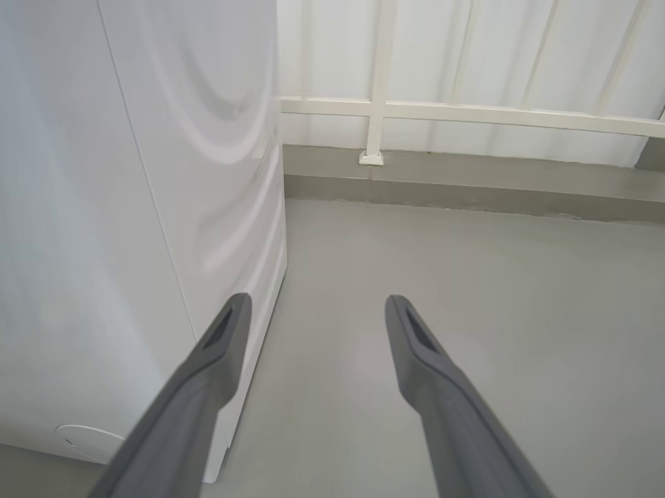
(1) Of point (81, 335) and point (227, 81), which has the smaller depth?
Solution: Point (81, 335)
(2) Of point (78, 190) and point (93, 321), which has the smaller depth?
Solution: Point (78, 190)
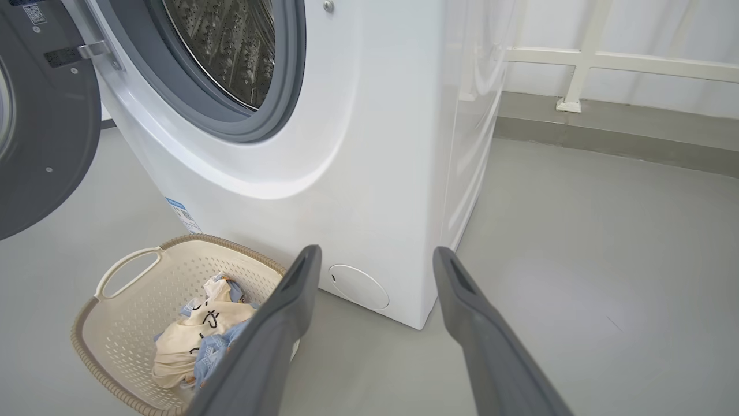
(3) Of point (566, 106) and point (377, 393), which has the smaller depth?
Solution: Point (377, 393)
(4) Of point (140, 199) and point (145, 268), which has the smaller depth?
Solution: Point (145, 268)
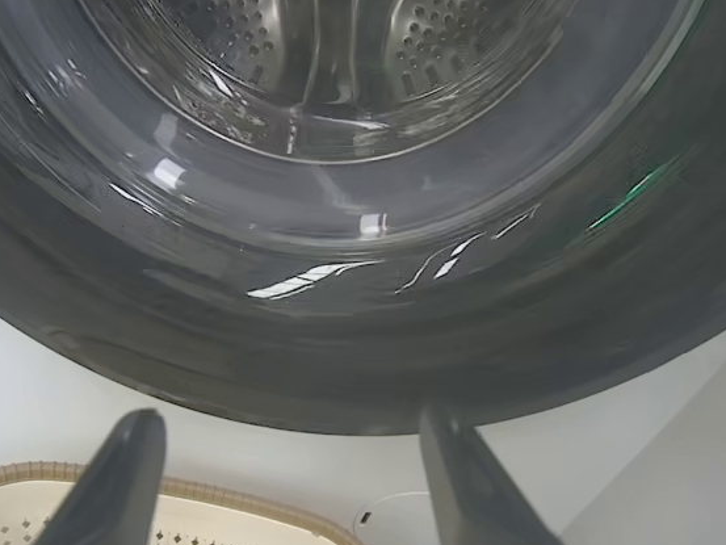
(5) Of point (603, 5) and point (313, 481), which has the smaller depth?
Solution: Point (603, 5)
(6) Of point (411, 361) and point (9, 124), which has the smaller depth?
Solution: Point (9, 124)
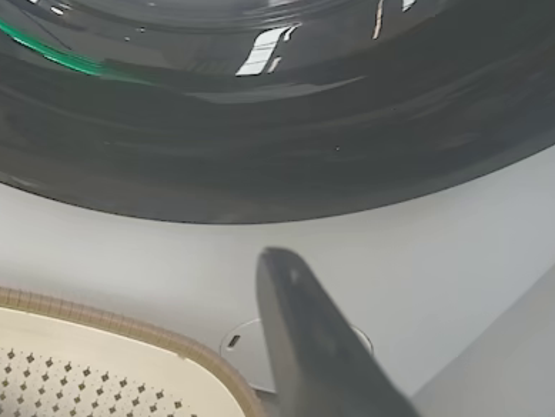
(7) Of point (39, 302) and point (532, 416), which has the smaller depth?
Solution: Point (39, 302)
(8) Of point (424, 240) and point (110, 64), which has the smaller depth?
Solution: Point (110, 64)
